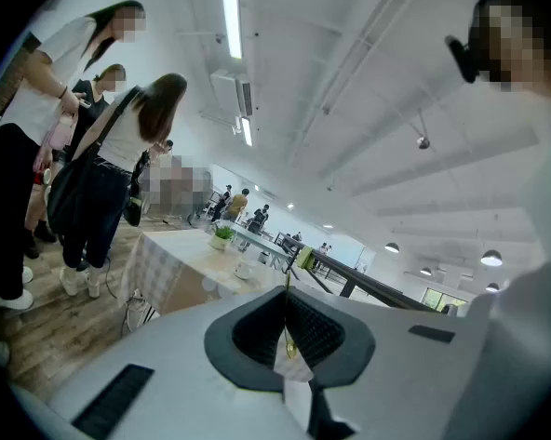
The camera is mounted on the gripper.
From the lens, the spot at (241, 141) is about fifteen feet away.
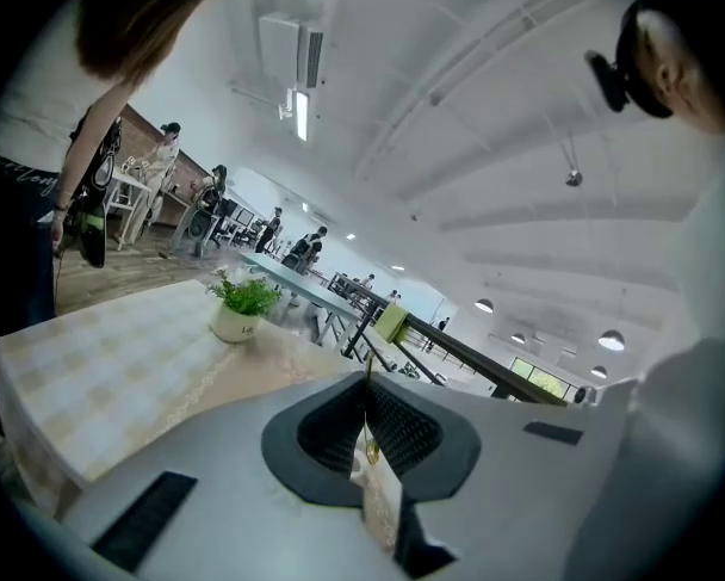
From the lens, the spot at (447, 159) is about eight feet away.
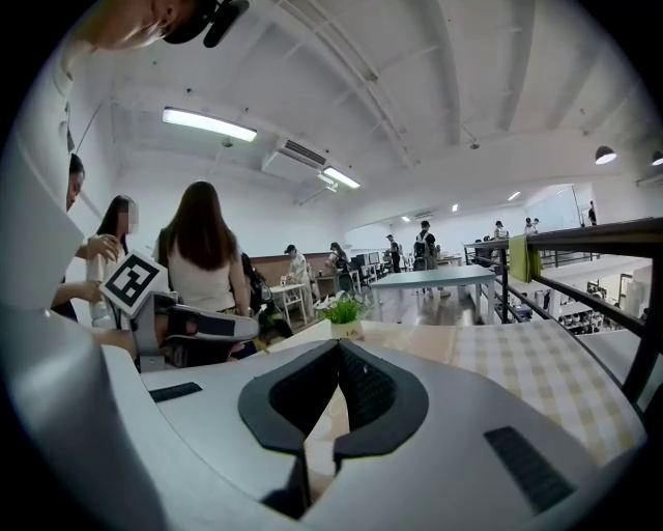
From the lens, the spot at (321, 174) is about nine feet away.
